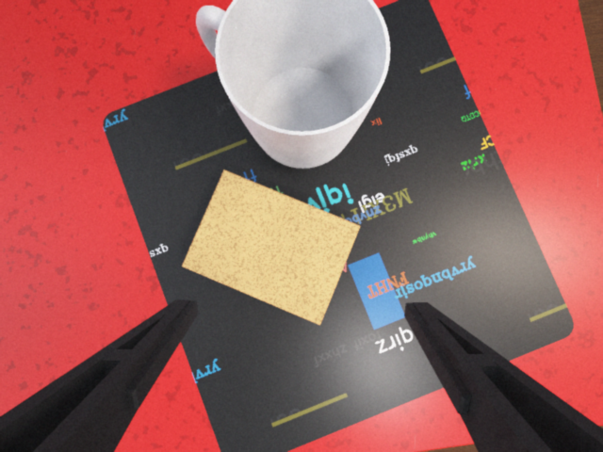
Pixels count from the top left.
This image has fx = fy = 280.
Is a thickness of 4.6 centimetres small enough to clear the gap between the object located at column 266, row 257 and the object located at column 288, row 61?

No.

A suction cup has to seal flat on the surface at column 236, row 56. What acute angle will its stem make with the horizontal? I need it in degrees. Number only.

2

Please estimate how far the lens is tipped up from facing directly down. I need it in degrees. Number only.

3

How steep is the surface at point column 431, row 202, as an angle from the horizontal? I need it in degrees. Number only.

0

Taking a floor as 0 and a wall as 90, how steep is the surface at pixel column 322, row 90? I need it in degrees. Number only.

0

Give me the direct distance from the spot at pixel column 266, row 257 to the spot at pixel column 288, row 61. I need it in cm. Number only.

14.0

